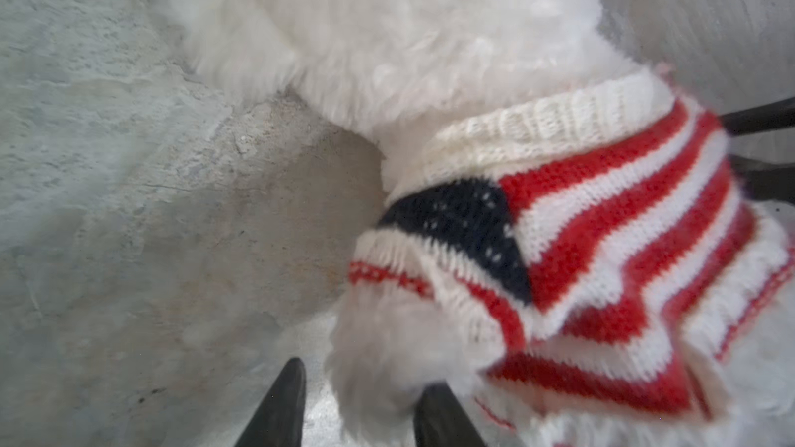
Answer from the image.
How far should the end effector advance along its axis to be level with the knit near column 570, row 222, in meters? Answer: 0.010 meters
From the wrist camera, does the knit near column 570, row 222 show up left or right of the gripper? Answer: Right
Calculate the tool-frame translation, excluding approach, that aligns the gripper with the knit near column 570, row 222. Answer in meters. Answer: Right: 0.056 meters, up: 0.041 meters
